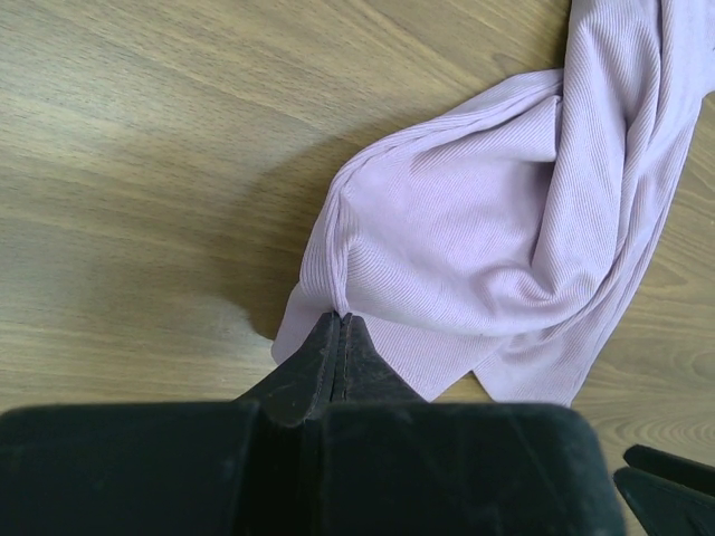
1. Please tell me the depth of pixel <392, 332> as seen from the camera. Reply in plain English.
Measured from the camera, pixel <392, 332> is 22.3 centimeters away.
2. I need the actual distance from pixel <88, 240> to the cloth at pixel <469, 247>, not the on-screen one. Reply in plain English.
As the crow flies, pixel <88, 240> to the cloth at pixel <469, 247> is 17.3 centimeters.
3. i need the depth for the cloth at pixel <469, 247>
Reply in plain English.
The cloth at pixel <469, 247> has a depth from the camera of 22.9 centimeters.
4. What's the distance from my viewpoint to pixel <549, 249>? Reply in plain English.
In camera coordinates, pixel <549, 249> has a depth of 23.6 centimeters.
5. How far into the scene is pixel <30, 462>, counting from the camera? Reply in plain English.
The camera sees pixel <30, 462> at a depth of 3.1 centimeters.
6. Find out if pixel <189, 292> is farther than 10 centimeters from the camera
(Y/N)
Y
